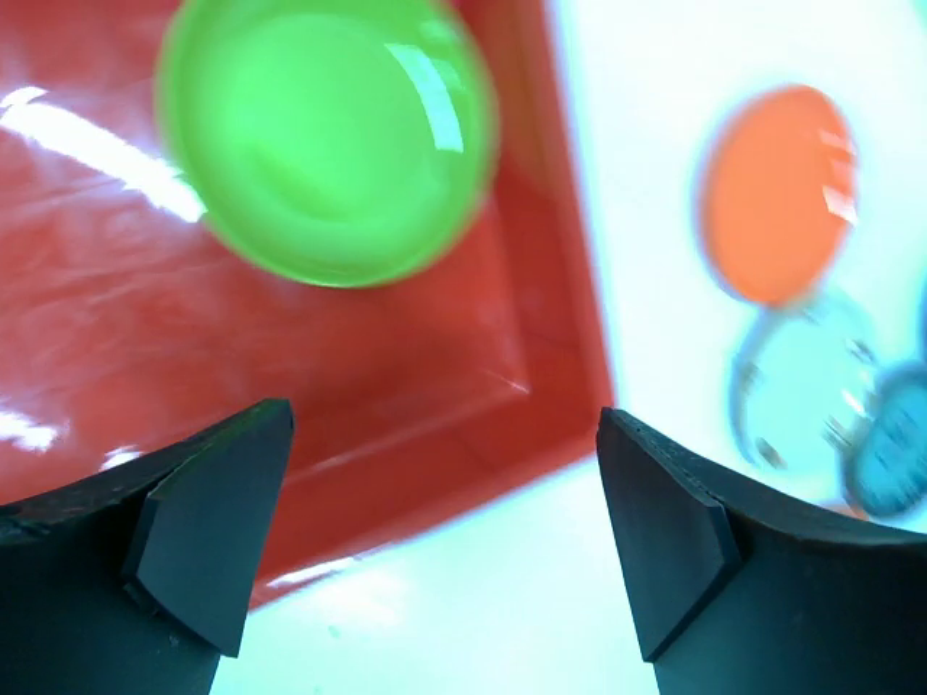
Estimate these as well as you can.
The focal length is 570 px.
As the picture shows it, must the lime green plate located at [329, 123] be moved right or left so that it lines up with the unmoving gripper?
right
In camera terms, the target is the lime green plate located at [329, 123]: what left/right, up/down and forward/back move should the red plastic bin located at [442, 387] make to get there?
0.052 m to the left, 0.131 m up, 0.064 m back
